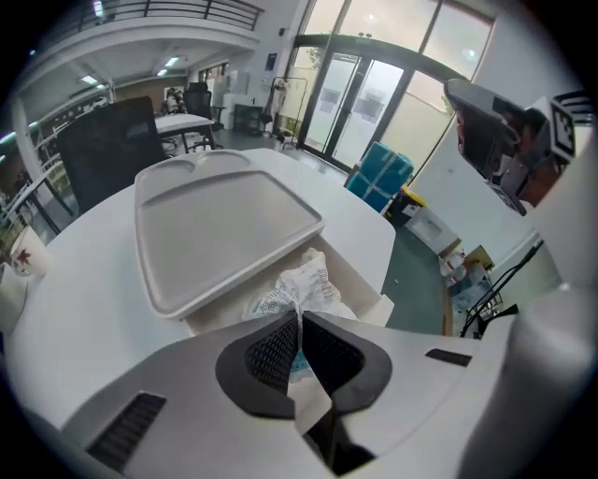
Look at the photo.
### Estimate the depth separation of the spot at pixel (331, 173) relative to the spot at pixel (421, 235). Use m. Roughly is fine. Reply in plain English.
The spot at pixel (331, 173) sits 0.7 m further back.

### farther from camera: the spot at pixel (303, 145) than the spot at pixel (354, 206)? (yes/no)
Yes

### what depth is the spot at pixel (420, 208) at
Use m. Roughly is fine. Reply in plain English.
Somewhere near 1.5 m.

